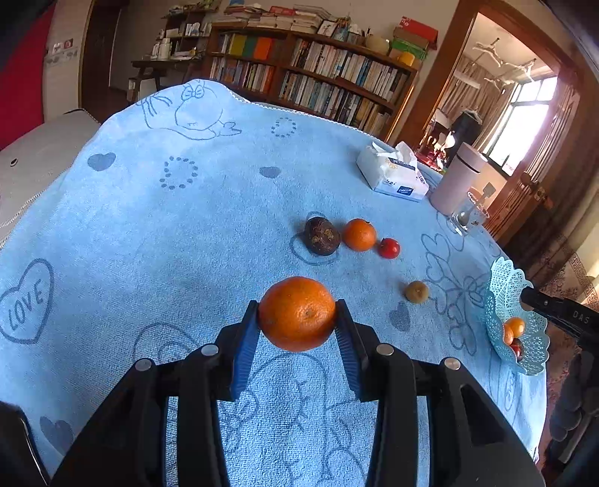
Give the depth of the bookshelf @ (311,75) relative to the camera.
Looks like 115.5 centimeters.
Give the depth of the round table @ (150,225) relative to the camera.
Looks like 19.2 centimeters.
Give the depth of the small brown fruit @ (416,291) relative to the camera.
Looks like 22.8 centimeters.
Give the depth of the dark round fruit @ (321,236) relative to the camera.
Looks like 23.1 centimeters.
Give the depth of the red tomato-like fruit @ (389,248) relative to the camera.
Looks like 26.3 centimeters.
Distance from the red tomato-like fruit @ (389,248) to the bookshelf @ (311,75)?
140.0 centimeters
